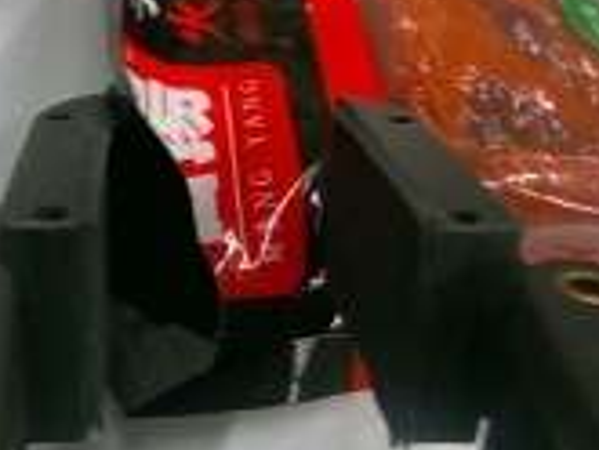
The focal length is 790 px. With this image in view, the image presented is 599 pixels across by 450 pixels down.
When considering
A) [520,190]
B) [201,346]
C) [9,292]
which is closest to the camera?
[9,292]

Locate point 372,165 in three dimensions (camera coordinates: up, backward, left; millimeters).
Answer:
(7, -90, -8)

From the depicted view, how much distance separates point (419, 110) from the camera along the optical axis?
114 mm

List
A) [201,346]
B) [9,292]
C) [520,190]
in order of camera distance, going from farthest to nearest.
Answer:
[520,190] > [201,346] > [9,292]

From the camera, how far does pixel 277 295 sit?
100mm

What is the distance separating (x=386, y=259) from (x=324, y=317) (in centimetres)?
2.0

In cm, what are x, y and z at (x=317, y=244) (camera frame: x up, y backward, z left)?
(-0.3, -10.4, -0.2)

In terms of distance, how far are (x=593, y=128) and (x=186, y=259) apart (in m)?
0.071

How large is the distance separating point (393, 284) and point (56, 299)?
3.5cm

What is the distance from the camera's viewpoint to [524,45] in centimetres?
12.9

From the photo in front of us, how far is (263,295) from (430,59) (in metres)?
0.044

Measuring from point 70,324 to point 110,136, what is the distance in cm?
3.0

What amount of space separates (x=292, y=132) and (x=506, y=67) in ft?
0.127

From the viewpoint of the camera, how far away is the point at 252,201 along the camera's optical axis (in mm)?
101

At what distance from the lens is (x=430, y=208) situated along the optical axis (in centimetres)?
8.0

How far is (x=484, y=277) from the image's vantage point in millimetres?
80

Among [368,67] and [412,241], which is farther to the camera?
[368,67]

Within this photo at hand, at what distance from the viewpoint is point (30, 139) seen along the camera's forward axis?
9.0 cm

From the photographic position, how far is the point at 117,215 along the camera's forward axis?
0.098 m

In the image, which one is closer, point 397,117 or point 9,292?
point 9,292

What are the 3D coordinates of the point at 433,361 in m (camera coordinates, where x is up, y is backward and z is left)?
(-0.014, -0.082, -0.013)

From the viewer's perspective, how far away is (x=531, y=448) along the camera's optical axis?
7.1cm

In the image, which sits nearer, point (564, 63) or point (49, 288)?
point (49, 288)
